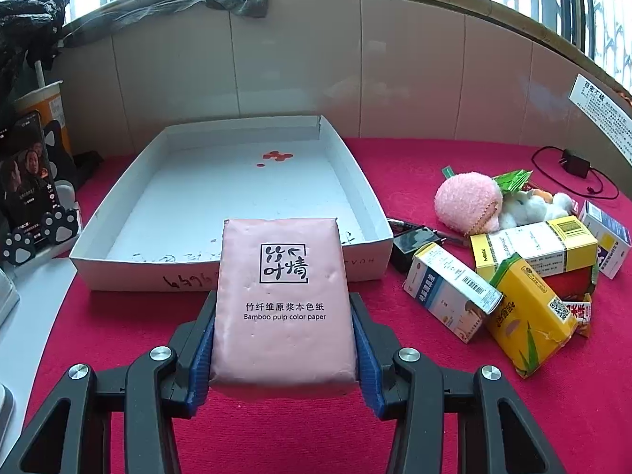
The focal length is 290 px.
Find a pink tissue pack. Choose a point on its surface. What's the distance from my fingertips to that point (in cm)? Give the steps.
Where the fingertips would meet: at (282, 307), depth ≈ 13.1 cm
Pink tissue pack: at (282, 323), depth ≈ 9.3 cm
Forward = object depth − fingertip depth = 9.3 − 13.1 = -3.8 cm
Right of the fingertips ≈ 0.0 cm
Down from the fingertips ≈ -0.4 cm
Straight-line distance = √(forward² + right² + down²) = √((-3.8)² + 0.0² + (-0.4)²) = 3.8 cm
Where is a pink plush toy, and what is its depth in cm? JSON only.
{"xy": [468, 201], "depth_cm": 22.4}
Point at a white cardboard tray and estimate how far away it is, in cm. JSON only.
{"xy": [155, 232], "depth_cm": 26.9}
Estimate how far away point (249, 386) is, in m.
0.082
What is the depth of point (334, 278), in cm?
10.4
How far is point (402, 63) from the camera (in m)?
0.383
